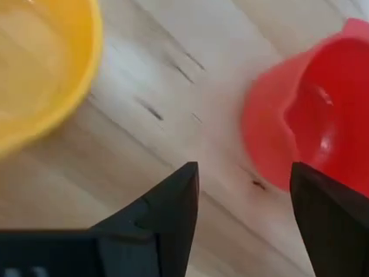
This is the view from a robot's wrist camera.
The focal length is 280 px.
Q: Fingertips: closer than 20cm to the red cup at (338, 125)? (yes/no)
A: Yes
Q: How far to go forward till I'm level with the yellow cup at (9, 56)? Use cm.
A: 2.6cm in the pointing direction.
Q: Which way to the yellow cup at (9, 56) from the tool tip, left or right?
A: Left, I think.
